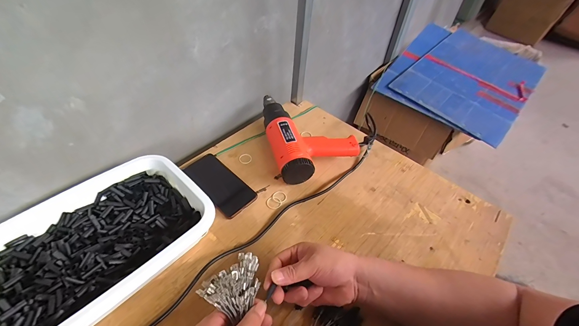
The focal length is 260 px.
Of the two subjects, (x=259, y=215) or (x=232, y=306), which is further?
(x=259, y=215)

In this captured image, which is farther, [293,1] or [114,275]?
[293,1]

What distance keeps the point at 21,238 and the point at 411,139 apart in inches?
53.64

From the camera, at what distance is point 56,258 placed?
37.4 cm

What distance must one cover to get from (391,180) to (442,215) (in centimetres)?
12.2

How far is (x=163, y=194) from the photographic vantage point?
0.473 m

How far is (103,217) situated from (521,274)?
64.42 inches

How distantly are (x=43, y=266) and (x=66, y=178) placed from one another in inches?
6.84

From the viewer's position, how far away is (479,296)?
34.0 cm

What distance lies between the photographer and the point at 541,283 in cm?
119.1

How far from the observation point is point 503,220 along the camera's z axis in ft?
1.721

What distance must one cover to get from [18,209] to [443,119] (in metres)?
1.374

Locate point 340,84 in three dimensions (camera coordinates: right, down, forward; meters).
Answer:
(0.241, -0.368, 1.217)

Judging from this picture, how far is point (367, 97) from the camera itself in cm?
133.7

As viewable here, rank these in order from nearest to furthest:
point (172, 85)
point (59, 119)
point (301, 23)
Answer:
point (59, 119)
point (172, 85)
point (301, 23)

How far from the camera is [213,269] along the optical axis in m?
0.440

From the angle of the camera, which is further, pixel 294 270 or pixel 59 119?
pixel 59 119

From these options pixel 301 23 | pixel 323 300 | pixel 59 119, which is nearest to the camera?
pixel 323 300

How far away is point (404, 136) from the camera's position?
1.289 meters

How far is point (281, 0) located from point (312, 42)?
27.2 cm

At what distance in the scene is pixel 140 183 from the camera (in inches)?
18.72

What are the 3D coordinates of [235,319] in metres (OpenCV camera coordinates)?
(-0.068, 0.199, 0.329)

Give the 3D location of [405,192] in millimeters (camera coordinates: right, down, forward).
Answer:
(255, 64, 569)
